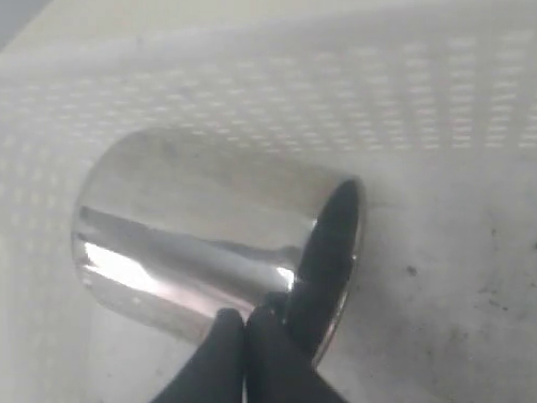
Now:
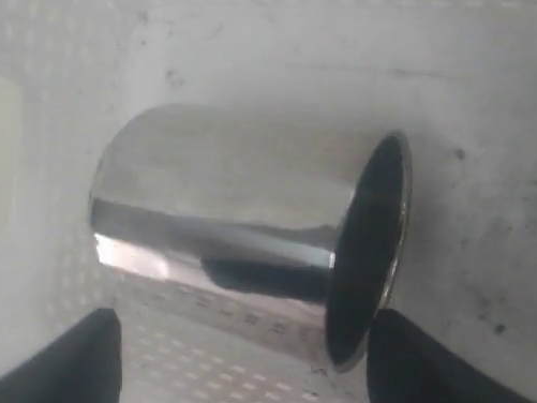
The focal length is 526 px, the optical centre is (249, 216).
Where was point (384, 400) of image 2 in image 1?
on the gripper
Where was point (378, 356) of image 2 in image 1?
on the gripper
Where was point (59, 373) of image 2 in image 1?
on the gripper
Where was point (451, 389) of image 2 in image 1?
on the gripper
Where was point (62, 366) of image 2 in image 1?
on the gripper
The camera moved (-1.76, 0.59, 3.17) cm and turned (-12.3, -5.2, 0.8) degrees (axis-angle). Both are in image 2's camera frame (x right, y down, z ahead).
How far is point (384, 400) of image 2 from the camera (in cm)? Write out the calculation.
In image 1: it moves with the camera, so can't triangulate
Depth by eye ≈ 10.9 cm
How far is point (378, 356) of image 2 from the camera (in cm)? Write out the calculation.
In image 1: it moves with the camera, so can't triangulate
Depth by eye ≈ 11.1 cm
